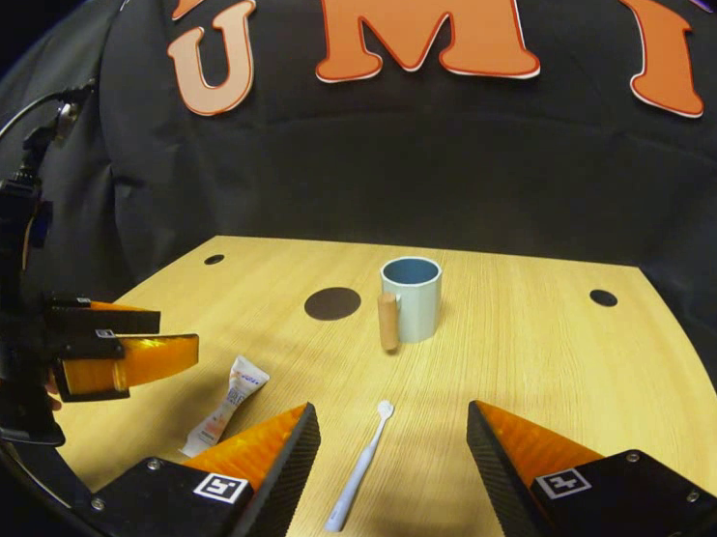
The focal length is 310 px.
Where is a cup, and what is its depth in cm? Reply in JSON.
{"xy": [412, 299], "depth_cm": 33.7}
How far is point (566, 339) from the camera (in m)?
0.347
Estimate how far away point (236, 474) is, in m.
0.077
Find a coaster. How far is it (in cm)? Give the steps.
Pixel: (332, 302)
Edges: (304, 304), (360, 304)
Apparent span = 360 - 304 = 56 px
True span ~ 8.6 cm
Distance from the camera = focal length * true span / apparent span = 310 * 8.6 / 56 = 47.6 cm
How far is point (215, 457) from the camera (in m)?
0.085
